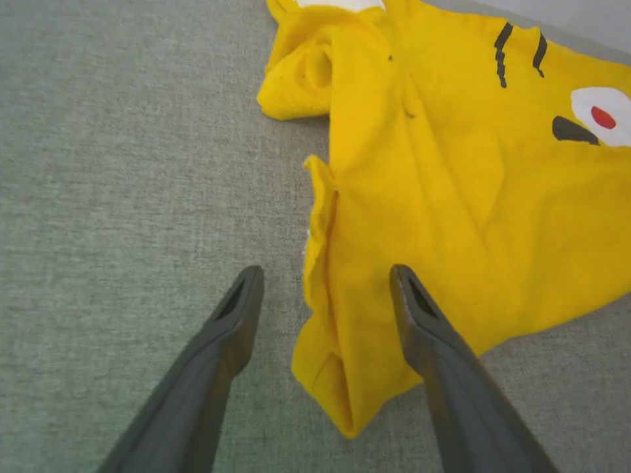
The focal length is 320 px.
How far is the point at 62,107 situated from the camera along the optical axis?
137 mm

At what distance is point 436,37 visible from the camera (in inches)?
8.27

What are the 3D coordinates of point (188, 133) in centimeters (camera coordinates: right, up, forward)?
(-5.4, 4.4, 14.2)

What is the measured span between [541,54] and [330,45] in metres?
0.206

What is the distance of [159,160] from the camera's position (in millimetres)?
134

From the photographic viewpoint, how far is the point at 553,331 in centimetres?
14.0

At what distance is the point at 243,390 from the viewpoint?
4.37 inches

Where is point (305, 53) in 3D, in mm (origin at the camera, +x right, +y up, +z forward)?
(-4, 76, 133)

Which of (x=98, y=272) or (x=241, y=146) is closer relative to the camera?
(x=98, y=272)

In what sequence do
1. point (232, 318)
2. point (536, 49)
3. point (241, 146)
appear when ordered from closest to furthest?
point (232, 318)
point (241, 146)
point (536, 49)

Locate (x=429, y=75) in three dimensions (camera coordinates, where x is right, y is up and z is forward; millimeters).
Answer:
(67, 96, 186)

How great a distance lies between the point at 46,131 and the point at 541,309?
0.214m

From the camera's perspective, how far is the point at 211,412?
6.9 cm

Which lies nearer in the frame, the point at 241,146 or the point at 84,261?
the point at 84,261

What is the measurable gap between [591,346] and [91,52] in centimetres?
27.2

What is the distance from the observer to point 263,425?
0.109 meters

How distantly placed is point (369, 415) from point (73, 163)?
0.140 m

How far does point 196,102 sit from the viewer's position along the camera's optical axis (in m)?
0.150

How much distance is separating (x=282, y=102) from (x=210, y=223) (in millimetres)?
61

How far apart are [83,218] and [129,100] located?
58 millimetres

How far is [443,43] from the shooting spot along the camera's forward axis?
0.684 ft

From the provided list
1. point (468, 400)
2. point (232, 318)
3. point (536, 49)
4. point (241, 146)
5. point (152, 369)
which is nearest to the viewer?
point (468, 400)
